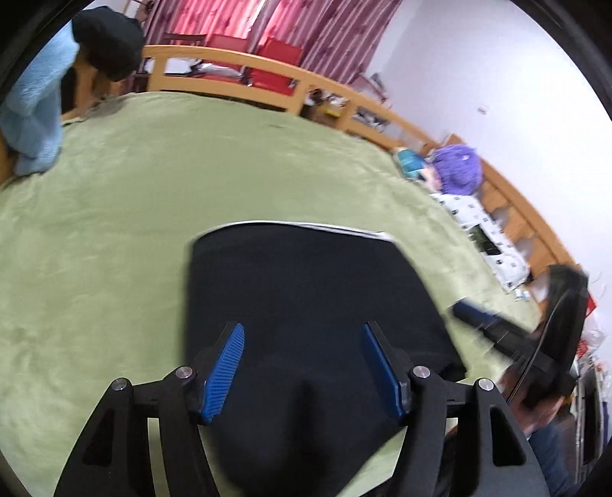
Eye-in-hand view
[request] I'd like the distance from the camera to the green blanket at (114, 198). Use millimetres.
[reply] 285
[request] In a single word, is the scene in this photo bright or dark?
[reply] Bright
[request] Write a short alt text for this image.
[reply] A robot gripper reaches over a piece of black fabric on a bed with a green cover.
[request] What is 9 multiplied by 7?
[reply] It is 63
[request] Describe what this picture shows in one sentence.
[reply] A wide-angle view shows a gripper with blue finger pads above a dark cloth on a green-covered bed with wooden rails, with another gripper at the right and patterned curtains behind.
